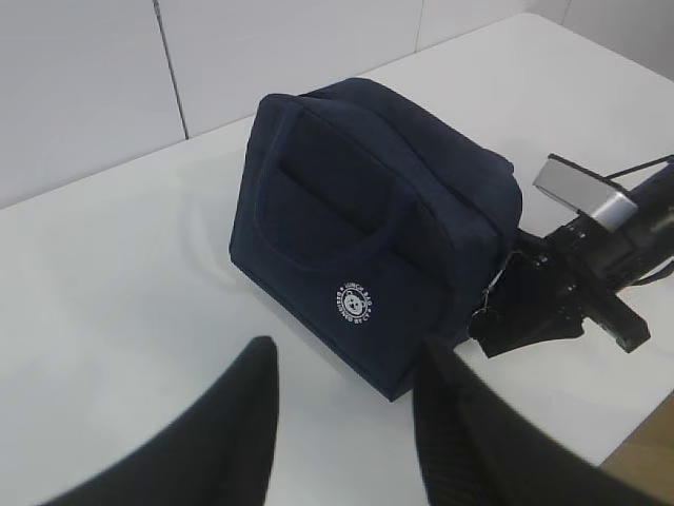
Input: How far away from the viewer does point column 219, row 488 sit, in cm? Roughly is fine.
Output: 7
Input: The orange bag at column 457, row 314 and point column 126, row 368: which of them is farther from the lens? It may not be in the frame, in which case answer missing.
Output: missing
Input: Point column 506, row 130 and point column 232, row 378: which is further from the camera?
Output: point column 506, row 130
